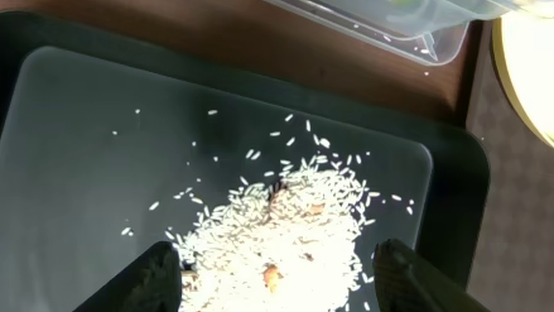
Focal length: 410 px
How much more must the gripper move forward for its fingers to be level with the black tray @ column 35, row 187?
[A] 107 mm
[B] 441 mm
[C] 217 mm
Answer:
[A]
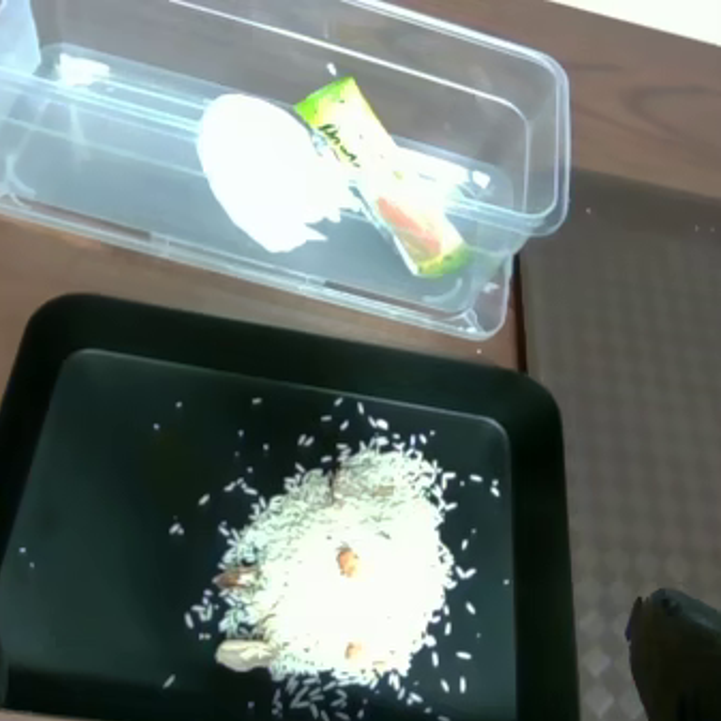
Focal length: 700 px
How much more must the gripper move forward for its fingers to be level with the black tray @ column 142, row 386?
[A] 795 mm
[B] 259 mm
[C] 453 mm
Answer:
[B]
